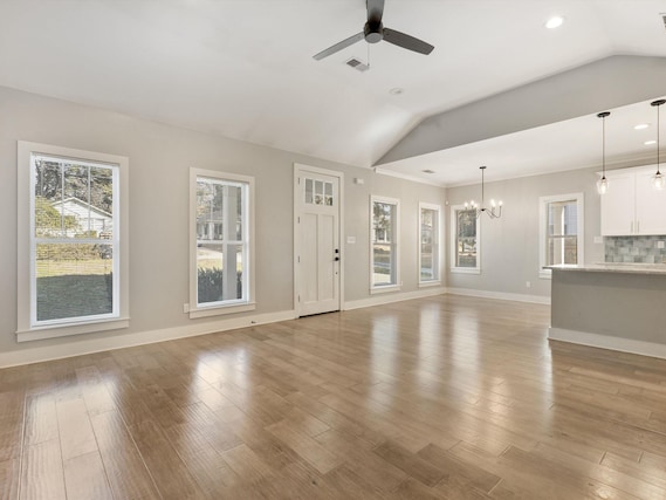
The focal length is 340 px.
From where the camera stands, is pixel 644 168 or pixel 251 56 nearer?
pixel 251 56

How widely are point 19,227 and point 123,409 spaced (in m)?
2.39

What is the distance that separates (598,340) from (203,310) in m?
5.16

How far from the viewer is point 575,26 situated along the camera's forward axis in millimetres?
3435

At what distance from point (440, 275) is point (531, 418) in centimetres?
678

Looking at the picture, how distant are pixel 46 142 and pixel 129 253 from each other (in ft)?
4.76

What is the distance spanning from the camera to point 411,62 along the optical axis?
13.2 ft

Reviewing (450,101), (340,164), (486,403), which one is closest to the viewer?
(486,403)

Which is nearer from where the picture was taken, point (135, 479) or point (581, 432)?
point (135, 479)

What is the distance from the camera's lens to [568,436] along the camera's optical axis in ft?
7.10

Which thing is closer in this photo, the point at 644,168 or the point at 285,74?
the point at 285,74

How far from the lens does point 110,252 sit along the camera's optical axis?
161 inches

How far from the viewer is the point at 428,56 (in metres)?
3.88

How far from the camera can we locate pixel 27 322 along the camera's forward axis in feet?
11.4

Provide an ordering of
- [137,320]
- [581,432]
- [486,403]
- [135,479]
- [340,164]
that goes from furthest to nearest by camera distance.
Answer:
[340,164], [137,320], [486,403], [581,432], [135,479]

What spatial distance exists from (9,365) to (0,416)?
1.33m

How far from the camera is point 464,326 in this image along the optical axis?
522 centimetres

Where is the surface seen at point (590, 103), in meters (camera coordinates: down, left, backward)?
(-1.78, -3.13, -4.14)

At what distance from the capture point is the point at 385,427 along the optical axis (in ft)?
7.39

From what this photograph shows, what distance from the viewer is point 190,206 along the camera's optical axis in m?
4.63

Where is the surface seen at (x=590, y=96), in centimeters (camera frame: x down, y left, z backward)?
(-186, -313, -414)

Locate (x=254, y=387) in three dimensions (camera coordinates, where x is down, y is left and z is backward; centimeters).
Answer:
(120, 69, -293)

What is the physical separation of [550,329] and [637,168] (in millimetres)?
3582
